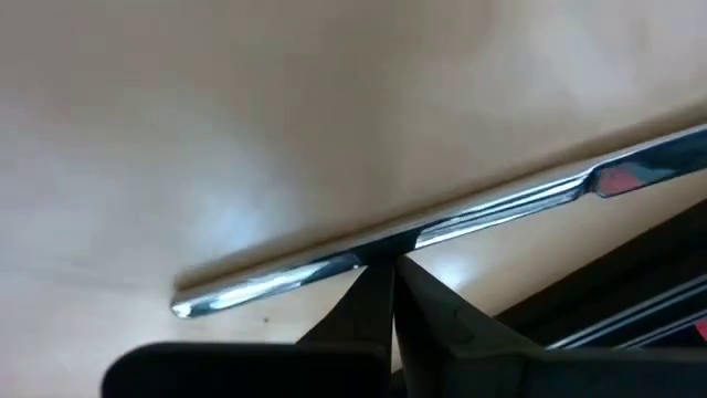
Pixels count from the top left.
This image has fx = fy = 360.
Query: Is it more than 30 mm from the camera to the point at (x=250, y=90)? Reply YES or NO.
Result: YES
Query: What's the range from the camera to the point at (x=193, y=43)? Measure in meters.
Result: 0.056 m or so.
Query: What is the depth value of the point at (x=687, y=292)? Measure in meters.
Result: 0.135 m from the camera.
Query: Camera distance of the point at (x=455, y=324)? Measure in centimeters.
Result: I'd estimate 6.3 cm.
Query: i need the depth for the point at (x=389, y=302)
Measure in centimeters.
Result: Estimated at 7.1 cm.
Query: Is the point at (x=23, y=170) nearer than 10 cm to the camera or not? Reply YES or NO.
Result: YES
